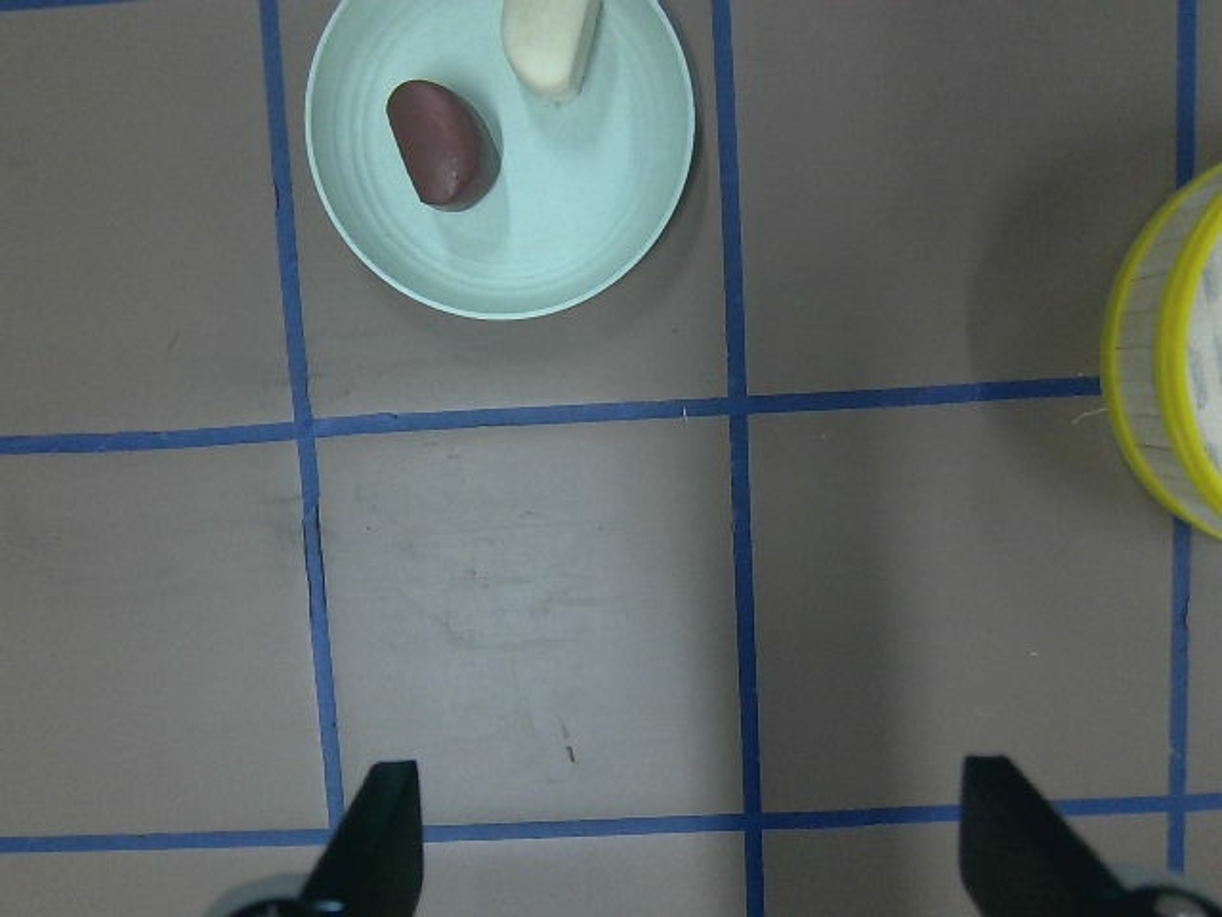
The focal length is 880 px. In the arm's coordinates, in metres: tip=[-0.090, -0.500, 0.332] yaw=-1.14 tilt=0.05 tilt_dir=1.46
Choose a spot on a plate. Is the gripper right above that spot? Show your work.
Plate: pixel (575, 213)
Spot straight below the gripper: (662, 514)
Gap right in the image ≈ -0.045 m
Gap up in the image ≈ 0.165 m
Image right, in the arm's axes = (cos(yaw), sin(yaw)) = (cos(-1.14), sin(-1.14)) = (0.418, -0.909)
Image up, in the arm's axes = (-sin(yaw), cos(yaw)) = (0.909, 0.418)
Move = gap right × image right + gap up × image up = -0.045 × (0.418, -0.909) + 0.165 × (0.909, 0.418) = (0.131, 0.110) m
New position = tip + move = (-0.090, -0.500) + (0.131, 0.110) = (0.041, -0.390) m
Length of the move = √(0.131² + 0.110²) = 0.171 m
Lined up (within 0.02 m)? 0.171 ≥ 0.02, so no
